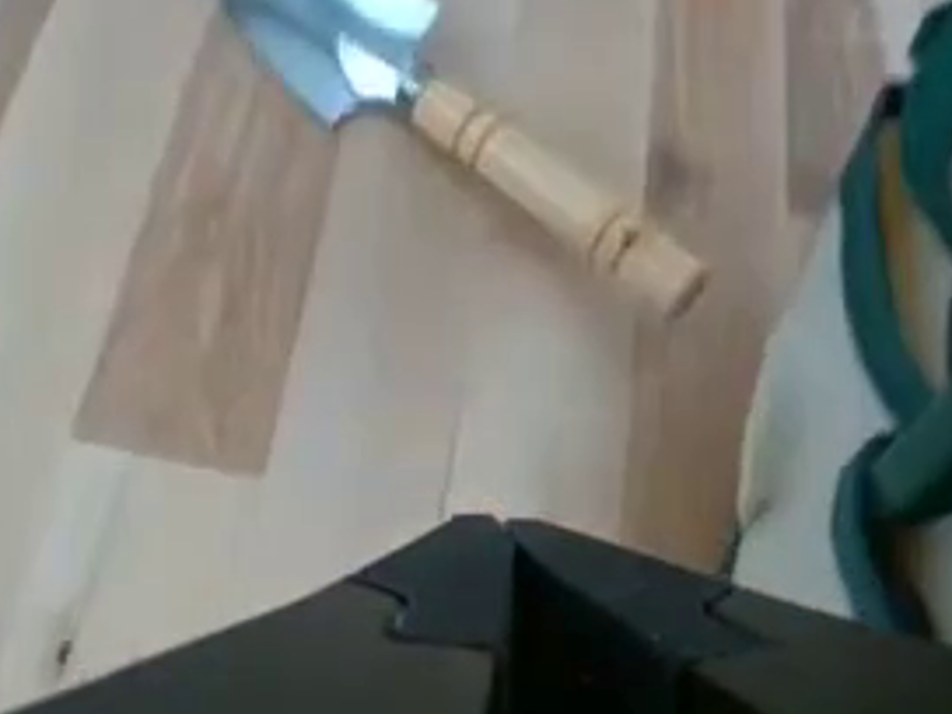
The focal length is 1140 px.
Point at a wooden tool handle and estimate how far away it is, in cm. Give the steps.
Pixel: (593, 222)
Opposite edges: (422, 88), (690, 296)
Apparent span = sqrt((690 - 422)**2 + (296 - 88)**2) = 339 px
Actual span ~ 9.6 cm
Depth = focal length * actual span / apparent span = 1140 * 9.6 / 339 = 32.3 cm
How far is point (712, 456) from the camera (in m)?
0.291
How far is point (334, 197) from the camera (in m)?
0.309
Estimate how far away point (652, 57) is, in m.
0.351
